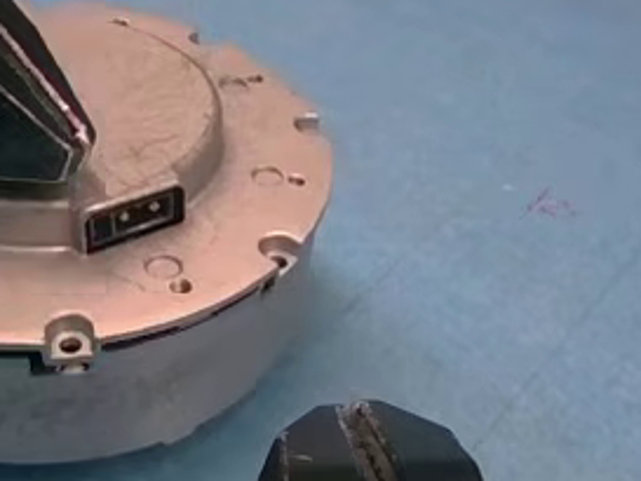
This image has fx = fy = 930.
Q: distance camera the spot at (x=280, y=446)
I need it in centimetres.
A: 8.2 centimetres
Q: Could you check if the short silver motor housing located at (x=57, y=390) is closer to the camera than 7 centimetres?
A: no
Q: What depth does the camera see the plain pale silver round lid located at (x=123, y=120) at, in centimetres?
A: 15.4 centimetres
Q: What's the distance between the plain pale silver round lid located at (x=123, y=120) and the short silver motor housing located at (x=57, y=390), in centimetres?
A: 4.8 centimetres
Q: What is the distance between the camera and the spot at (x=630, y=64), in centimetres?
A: 30.2 centimetres
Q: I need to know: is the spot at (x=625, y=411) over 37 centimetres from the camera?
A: no
